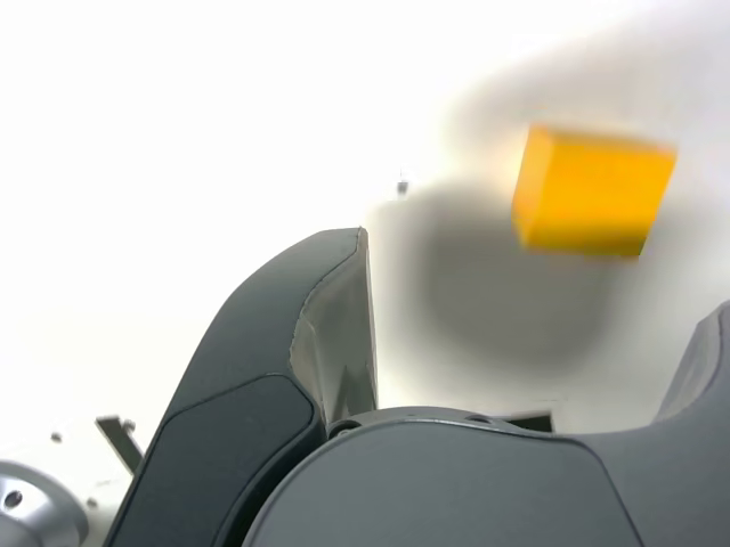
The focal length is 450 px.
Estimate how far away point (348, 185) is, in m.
0.205
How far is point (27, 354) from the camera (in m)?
0.282
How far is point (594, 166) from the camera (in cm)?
14.9
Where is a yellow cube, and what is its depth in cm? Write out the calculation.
Position in the image: (589, 193)
Edge pixels: (518, 184), (658, 204)
Apparent span = √((658 - 518)² + (204 - 184)²) = 141 px
Real span ≈ 5.0 cm
Depth = focal length × real span / apparent span = 450 × 5.0 / 141 = 16.0 cm
